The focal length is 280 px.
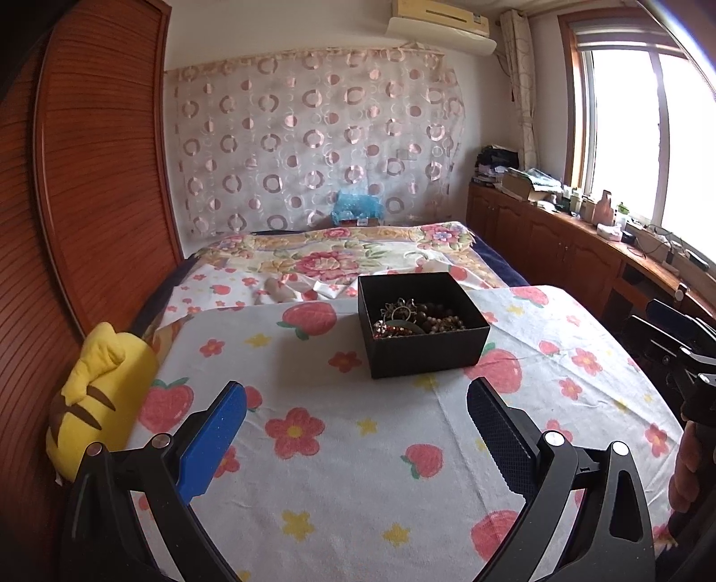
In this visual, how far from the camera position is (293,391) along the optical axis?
26.8cm

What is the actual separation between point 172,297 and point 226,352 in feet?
2.096

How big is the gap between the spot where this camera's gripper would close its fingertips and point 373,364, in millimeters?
141

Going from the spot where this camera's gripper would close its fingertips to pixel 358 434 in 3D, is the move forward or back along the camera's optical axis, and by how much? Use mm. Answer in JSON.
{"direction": "forward", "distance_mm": 97}

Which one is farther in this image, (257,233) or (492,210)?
(492,210)

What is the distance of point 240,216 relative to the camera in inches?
76.17

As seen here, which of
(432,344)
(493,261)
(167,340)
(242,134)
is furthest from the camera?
(242,134)

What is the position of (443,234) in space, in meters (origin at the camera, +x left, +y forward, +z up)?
(-0.461, 1.394, 0.374)

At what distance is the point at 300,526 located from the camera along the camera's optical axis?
15.3cm

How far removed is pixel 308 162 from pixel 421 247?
3.752 ft

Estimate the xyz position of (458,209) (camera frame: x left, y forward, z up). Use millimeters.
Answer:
(-872, 2160, 817)

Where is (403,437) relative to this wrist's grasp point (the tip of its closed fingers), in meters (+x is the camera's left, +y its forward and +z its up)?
(-0.041, 0.093, -0.083)

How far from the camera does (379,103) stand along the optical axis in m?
1.631

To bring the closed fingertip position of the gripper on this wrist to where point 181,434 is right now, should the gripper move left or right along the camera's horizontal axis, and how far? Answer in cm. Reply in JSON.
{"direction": "left", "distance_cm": 5.3}

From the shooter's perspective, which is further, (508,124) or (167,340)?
(508,124)

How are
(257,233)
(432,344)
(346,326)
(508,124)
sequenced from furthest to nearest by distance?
(508,124), (257,233), (346,326), (432,344)

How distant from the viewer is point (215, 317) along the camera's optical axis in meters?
0.376

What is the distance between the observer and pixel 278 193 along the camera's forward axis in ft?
6.231

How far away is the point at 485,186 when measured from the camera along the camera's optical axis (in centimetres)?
189.0

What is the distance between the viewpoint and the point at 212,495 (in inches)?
6.46

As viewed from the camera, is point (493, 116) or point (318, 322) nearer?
point (318, 322)

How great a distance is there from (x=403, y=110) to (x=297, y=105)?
779 mm

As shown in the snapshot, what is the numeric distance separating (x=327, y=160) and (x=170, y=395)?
1.976 m

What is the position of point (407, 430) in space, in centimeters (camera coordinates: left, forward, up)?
(-4.5, 22.9, -11.4)

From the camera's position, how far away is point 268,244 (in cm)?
131.1

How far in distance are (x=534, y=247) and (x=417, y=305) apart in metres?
1.535

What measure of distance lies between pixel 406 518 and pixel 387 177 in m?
2.155
